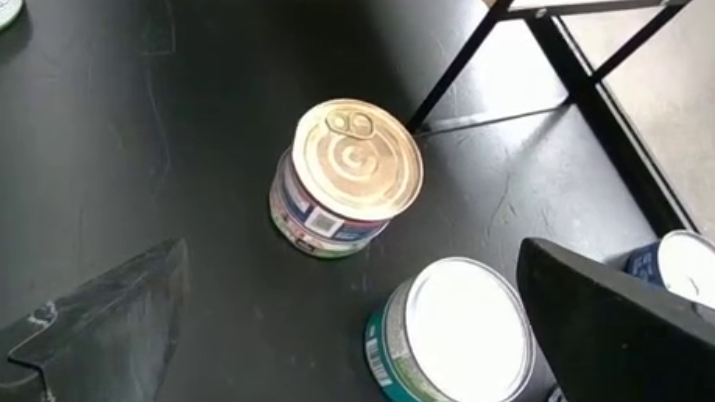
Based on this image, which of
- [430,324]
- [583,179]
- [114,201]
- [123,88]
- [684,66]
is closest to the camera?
[430,324]

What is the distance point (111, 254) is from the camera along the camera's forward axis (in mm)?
312

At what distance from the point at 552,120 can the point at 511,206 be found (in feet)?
0.401

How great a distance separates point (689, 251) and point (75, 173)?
18.91 inches

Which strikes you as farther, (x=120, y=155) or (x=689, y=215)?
(x=689, y=215)

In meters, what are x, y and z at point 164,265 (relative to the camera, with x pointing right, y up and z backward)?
(-0.035, -0.012, -0.089)

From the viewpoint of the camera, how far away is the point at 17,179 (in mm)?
310

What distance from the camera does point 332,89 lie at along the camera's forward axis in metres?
0.433

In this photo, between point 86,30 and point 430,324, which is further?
point 86,30

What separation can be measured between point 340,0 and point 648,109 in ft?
6.148

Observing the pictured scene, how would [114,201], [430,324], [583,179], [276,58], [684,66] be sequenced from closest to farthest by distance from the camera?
[430,324] < [114,201] < [276,58] < [583,179] < [684,66]

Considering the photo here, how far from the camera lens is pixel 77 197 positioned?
31.9 cm

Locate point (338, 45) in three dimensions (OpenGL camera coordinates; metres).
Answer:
(-0.018, 0.142, -0.459)

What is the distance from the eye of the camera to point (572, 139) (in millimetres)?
508

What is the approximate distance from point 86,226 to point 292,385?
0.165 m

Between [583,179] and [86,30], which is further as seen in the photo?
[583,179]

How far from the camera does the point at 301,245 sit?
34.8cm

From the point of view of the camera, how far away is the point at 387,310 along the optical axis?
32.3 centimetres

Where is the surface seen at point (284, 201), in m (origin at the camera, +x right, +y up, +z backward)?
(-0.048, 0.000, -0.331)

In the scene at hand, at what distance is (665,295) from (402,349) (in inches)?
8.77

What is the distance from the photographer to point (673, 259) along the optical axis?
0.430 m

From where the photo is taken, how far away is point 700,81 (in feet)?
7.167

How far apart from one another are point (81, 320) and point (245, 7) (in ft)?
1.398
